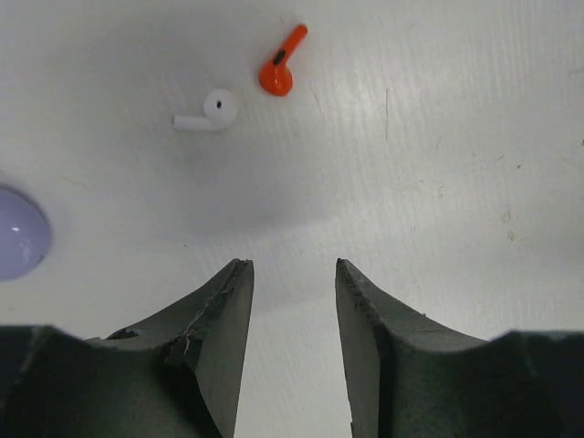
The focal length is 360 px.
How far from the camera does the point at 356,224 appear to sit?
0.196 metres

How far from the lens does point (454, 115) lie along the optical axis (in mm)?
177

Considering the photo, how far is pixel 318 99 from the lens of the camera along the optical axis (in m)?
0.172

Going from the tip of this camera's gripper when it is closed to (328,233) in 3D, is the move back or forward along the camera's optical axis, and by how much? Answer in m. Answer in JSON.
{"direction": "forward", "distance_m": 0.047}

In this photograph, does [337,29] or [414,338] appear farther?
[337,29]

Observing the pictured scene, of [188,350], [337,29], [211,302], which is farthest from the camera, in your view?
[337,29]

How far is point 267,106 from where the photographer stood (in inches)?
6.78

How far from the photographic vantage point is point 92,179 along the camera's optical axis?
181mm

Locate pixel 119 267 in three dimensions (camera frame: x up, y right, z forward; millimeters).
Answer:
(-25, -96, 198)

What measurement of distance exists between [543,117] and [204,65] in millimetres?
170

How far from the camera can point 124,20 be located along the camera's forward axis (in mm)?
157

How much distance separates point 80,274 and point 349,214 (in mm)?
153

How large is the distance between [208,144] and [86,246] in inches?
3.51

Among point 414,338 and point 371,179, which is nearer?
point 414,338

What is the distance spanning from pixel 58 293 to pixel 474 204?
0.238 metres

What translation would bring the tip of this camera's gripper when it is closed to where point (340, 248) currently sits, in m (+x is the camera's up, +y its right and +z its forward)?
(0.004, 0.027, 0.051)

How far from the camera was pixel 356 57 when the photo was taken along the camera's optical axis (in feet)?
0.546

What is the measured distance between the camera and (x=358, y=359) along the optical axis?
94 millimetres

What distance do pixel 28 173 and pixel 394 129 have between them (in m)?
0.186

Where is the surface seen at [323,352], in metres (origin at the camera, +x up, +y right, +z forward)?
(-0.082, 0.020, 0.224)

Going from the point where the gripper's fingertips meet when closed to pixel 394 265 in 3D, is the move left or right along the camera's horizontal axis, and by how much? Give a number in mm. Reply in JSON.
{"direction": "right", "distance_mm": 59}

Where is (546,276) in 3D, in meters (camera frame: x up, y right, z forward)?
(-0.032, 0.152, 0.212)

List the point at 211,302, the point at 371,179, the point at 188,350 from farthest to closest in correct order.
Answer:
the point at 371,179 > the point at 211,302 > the point at 188,350

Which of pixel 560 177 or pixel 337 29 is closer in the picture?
pixel 337 29

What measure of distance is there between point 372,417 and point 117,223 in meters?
0.163

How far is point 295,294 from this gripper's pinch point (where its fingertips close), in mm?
64

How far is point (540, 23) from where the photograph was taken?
0.165 meters
